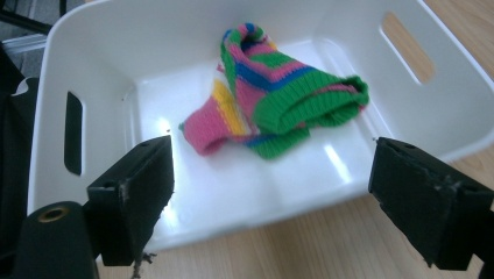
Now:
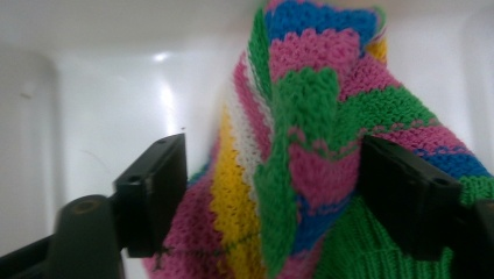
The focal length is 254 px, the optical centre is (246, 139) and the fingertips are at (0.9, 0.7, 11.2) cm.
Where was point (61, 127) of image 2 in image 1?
[139, 109]
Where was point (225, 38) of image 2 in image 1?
[212, 58]
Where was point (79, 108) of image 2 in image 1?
[147, 100]
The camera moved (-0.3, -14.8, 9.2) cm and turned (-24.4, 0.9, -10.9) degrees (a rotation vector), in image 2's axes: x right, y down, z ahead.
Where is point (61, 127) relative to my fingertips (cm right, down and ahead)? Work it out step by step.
Same point in image 1: (139, 109)
Lens distortion: small
Without the rotation = (139, 109) rotated by (24.4, -0.9, 10.9) degrees = (135, -41)
Parallax in y = -41 - 127 = -168 px
Pixels from centre = -41 - 139 = -180 px
Depth = (focal length × move down - pixels from centre × move ahead) / parallax = (254 × (-14.8) - (-180) × 9.2) / (-168) = (-3759.2 - (-1656)) / (-168) = -2103.2 / (-168) = 12.5 cm
Right of the camera = (x - centre x) × depth / focal length = (61 - 246) × 12.5 / 254 = -9.1 cm
Down from the camera = (y - centre y) × depth / focal length = (127 - 139) × 12.5 / 254 = -0.6 cm
From the fingertips = (right, down, depth) - fingertips = (-9.1, -0.6, 12.5) - (0.9, 0.7, 11.2) = (-10.0, -1.3, 1.3) cm
Between the fingers? no
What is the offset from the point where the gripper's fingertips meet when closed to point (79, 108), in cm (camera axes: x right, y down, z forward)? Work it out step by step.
Same point in image 1: (147, 100)
Lens distortion: small
Without the rotation = (147, 100) rotated by (24.4, -0.9, 10.9) degrees = (145, -51)
Parallax in y = -51 - 108 = -159 px
Pixels from centre = -51 - 139 = -190 px
Depth = (focal length × move down - pixels from centre × move ahead) / parallax = (254 × (-14.8) - (-190) × 9.2) / (-159) = (-3759.2 - (-1748)) / (-159) = -2011.2 / (-159) = 12.6 cm
Right of the camera = (x - centre x) × depth / focal length = (79 - 246) × 12.6 / 254 = -8.3 cm
Down from the camera = (y - centre y) × depth / focal length = (108 - 139) × 12.6 / 254 = -1.5 cm
From the fingertips = (right, down, depth) - fingertips = (-8.3, -1.5, 12.6) - (0.9, 0.7, 11.2) = (-9.2, -2.2, 1.4) cm
Between the fingers? no
